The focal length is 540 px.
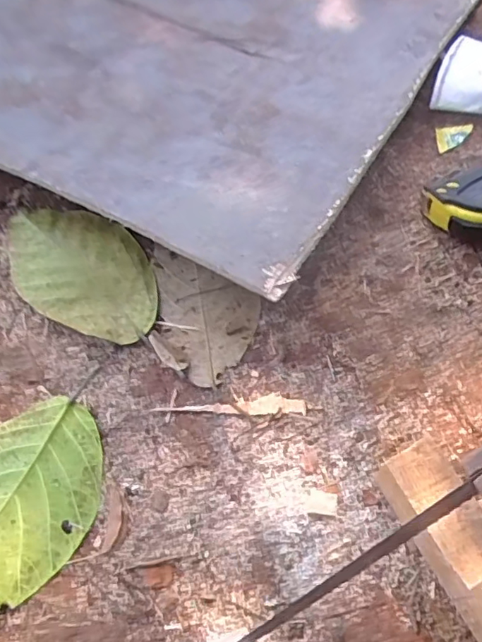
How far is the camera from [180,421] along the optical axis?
0.444 meters

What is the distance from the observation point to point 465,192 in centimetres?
46.0

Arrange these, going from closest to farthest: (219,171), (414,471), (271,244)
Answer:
(414,471) < (271,244) < (219,171)

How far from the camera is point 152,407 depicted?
0.453 meters

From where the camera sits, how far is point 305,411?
0.430 metres

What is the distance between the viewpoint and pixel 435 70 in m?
0.559

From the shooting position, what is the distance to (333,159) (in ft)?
1.598

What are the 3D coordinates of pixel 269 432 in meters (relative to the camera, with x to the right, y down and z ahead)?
(0.023, 0.089, 0.429)

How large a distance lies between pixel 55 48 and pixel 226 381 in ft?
1.372

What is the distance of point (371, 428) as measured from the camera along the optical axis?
417 mm

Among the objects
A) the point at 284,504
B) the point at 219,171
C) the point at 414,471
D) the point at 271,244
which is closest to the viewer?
the point at 414,471

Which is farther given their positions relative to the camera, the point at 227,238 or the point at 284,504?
the point at 227,238

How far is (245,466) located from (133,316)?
17.0cm

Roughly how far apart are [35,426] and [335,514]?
0.250 metres

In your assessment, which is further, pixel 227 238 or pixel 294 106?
pixel 294 106

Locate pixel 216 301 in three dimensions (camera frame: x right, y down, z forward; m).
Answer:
(-0.022, -0.017, 0.488)

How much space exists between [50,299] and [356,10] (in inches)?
17.86

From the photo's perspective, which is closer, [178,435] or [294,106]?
[178,435]

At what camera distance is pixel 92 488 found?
1.391 ft

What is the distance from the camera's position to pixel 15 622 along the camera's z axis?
382mm

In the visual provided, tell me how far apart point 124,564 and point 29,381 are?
0.177m

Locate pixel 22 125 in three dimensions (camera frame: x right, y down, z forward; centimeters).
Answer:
(-21.6, -19.3, 55.1)

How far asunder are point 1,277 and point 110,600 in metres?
0.312
